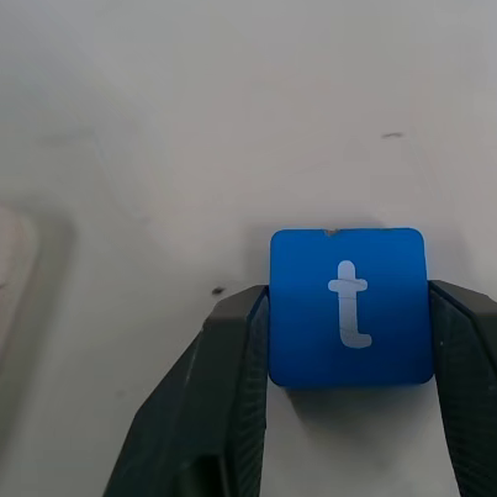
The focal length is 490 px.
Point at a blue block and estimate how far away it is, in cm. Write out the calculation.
Location: (350, 327)
Edges: (349, 230), (351, 387)
Span in pixels = √((351 − 349)² + (387 − 230)²) = 157 px
Physical span ≈ 3.1 cm
Distance from the camera = focal length × physical span ÷ span in pixels = 490 × 3.1 ÷ 157 = 9.7 cm
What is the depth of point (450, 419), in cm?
8.2
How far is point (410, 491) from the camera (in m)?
0.10
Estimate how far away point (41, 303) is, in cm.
10.2
